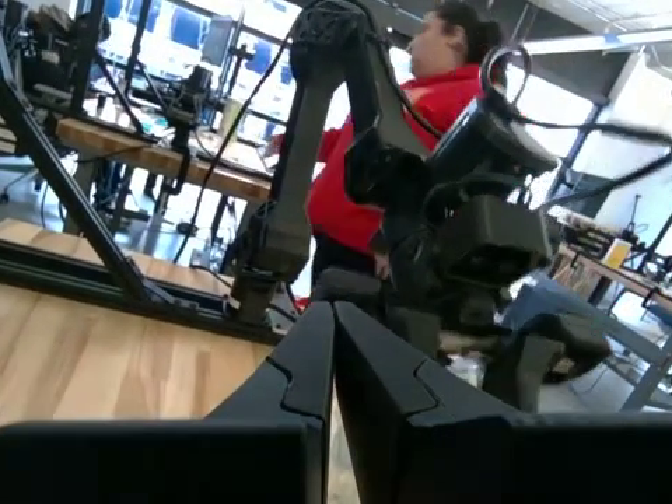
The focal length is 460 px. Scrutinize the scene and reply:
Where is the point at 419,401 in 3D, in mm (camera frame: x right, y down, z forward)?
(11, 20, 64)

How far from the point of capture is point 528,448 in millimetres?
36

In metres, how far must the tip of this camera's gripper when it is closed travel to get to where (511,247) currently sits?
0.172

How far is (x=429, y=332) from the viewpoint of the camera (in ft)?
0.828

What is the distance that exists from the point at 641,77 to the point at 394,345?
5.789 m

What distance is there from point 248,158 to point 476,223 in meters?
1.527

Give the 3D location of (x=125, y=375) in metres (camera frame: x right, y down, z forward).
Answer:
(-0.208, 0.122, 0.431)

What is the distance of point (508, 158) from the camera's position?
28.6cm

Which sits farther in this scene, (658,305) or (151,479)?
(658,305)

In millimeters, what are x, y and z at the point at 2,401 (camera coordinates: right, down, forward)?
(-270, 121, 343)

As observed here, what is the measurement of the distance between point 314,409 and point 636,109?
576.3 cm

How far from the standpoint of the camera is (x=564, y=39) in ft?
14.775

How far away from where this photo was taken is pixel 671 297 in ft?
9.828

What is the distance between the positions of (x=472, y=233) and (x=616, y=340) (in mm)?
3395

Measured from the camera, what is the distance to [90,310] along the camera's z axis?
0.501 metres

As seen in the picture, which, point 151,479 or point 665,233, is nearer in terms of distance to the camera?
point 151,479

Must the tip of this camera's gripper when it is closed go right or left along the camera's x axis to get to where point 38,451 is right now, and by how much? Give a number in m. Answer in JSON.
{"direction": "left", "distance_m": 0.024}

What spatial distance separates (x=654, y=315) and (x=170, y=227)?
3.254 metres

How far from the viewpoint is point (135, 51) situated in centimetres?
212.9

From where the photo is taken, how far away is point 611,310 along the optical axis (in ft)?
11.410

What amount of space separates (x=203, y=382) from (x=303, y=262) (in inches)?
7.31

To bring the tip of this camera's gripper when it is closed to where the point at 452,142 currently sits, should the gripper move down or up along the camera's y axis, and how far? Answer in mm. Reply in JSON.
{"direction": "up", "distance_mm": 93}

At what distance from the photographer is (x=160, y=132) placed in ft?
5.094

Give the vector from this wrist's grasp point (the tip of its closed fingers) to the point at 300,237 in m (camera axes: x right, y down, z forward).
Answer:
(-0.046, -0.036, 0.443)

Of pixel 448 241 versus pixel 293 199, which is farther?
pixel 293 199

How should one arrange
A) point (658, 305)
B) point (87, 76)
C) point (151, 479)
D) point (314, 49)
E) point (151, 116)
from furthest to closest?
1. point (658, 305)
2. point (151, 116)
3. point (87, 76)
4. point (314, 49)
5. point (151, 479)

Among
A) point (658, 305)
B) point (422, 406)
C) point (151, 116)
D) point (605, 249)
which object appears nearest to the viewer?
point (422, 406)
